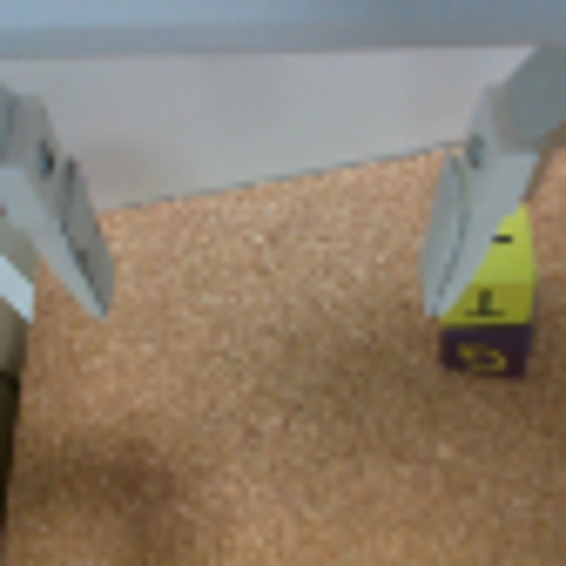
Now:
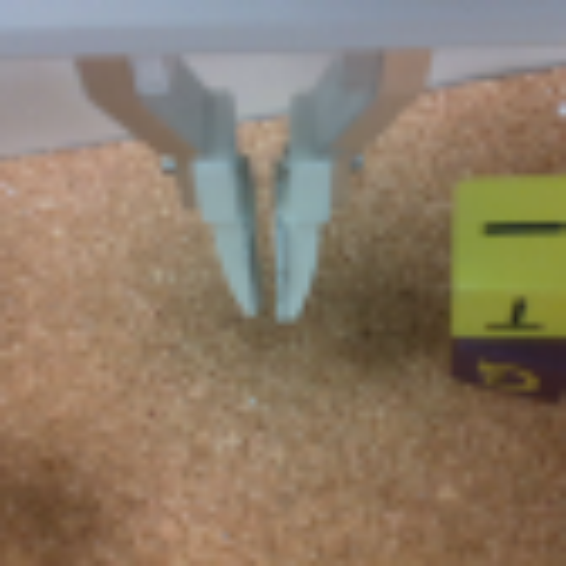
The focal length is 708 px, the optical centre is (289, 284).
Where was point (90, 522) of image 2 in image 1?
[168, 486]
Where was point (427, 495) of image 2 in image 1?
[429, 452]
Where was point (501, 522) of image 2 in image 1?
[485, 468]
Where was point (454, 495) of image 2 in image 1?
[449, 451]
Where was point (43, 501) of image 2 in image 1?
[129, 474]
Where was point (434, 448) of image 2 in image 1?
[432, 418]
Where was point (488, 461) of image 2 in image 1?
[473, 425]
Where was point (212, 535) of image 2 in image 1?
[265, 492]
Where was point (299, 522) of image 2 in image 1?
[332, 478]
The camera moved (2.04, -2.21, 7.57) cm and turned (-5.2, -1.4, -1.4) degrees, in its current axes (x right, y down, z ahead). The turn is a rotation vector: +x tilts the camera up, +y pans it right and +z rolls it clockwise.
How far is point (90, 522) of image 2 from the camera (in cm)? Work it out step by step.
Match in image 1: (168, 486)
Lens distortion: small
Corrected for the turn = (168, 486) rotated by (5.2, 1.4, 1.4) degrees = (184, 415)
Parallax in y = 415 - 522 = -107 px
Pixels from centre = 415 - 284 = 131 px
Depth = (focal length * move down - pixels from centre * move ahead) / parallax = (708 * (-2.21) - 131 * 7.57) / (-107) = (-1564.68 - 991.67) / (-107) = -2556.35 / (-107) = 23.9 cm
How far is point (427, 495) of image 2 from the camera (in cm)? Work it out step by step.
Match in image 1: (429, 452)
Lens distortion: small
Corrected for the turn = (429, 452) rotated by (5.2, 1.4, 1.4) degrees = (441, 390)
Parallax in y = 390 - 495 = -105 px
Pixels from centre = 390 - 284 = 106 px
Depth = (focal length * move down - pixels from centre * move ahead) / parallax = (708 * (-2.21) - 106 * 7.57) / (-105) = (-1564.68 - 802.42) / (-105) = -2367.1 / (-105) = 22.5 cm
